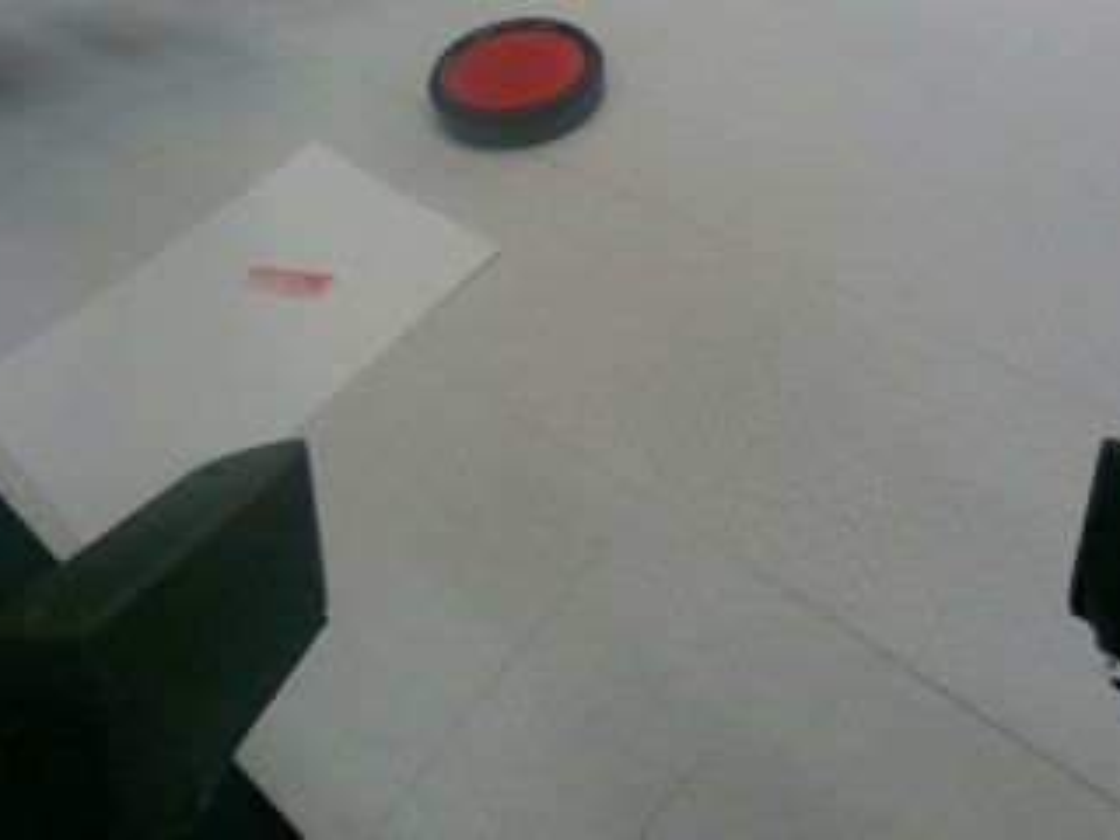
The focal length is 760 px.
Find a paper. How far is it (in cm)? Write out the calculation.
Pixel: (180, 376)
Endpoints: (32, 476), (417, 208)
Size in the image = sqrt((417 - 32)^2 + (476 - 208)^2) = 469 px
Physical size ≈ 14.5 cm
Depth = focal length * physical size / size in the image = 760 * 14.5 / 469 = 23.5 cm
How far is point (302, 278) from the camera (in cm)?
25.8
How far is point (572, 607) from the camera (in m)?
0.186
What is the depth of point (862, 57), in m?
0.298
